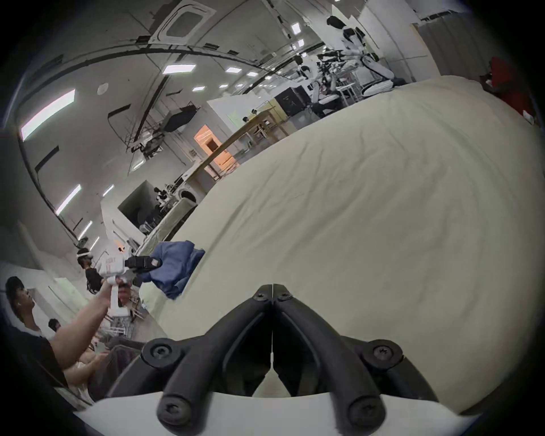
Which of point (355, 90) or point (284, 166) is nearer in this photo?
point (284, 166)

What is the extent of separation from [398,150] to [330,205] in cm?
18.1

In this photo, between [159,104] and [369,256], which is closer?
[369,256]

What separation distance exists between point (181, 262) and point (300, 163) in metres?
0.444

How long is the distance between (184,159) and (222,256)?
27.378ft

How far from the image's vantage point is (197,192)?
8.535ft

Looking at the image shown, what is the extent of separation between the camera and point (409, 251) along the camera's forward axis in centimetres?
11.9

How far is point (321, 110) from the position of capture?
2.869 meters

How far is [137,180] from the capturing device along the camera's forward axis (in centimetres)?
538.0

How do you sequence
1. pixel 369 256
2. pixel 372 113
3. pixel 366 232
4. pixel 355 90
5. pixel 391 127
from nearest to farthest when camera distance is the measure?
pixel 369 256
pixel 366 232
pixel 391 127
pixel 372 113
pixel 355 90

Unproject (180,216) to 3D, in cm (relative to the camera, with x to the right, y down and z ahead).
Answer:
(-120.2, -2.4, 188.4)

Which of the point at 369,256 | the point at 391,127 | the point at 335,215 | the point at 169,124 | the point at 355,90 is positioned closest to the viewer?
the point at 369,256

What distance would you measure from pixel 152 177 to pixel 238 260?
8059mm

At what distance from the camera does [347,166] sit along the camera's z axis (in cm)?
29.5

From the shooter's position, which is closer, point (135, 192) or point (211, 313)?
point (211, 313)

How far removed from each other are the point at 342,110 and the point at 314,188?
0.733m

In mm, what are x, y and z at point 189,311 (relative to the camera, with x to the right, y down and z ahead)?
(-169, 189, 265)

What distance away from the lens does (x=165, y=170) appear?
21.061ft

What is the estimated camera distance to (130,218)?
5484mm

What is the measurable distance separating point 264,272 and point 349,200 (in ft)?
0.548

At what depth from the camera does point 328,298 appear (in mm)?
146

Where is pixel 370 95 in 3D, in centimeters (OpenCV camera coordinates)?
(129.4, -162.1, 145.1)

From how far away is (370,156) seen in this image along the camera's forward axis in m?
0.267
